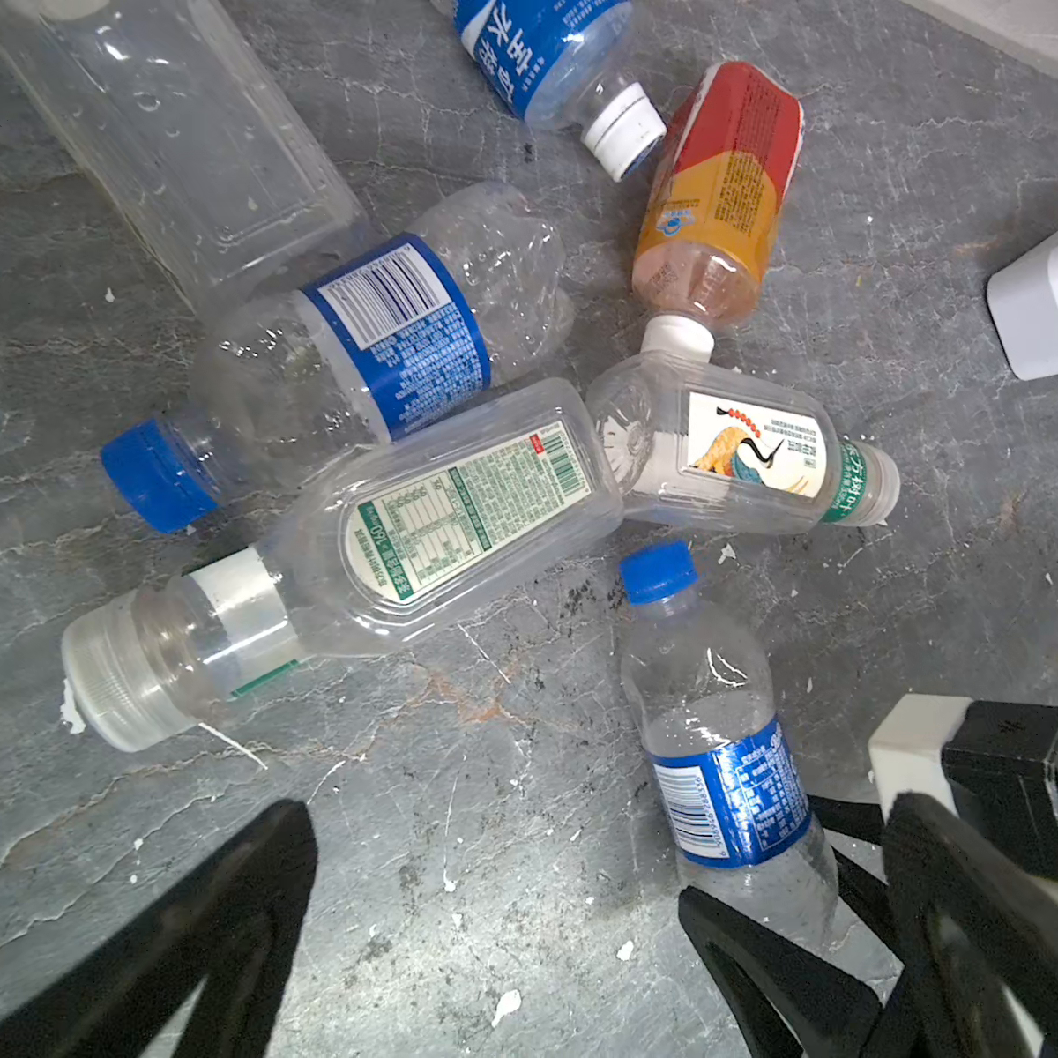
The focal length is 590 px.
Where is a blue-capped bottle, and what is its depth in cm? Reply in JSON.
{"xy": [694, 663], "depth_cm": 23.1}
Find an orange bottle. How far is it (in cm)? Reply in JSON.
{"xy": [735, 130], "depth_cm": 25.4}
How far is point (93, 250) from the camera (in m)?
0.20
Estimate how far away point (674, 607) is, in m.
0.24
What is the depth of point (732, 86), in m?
0.26
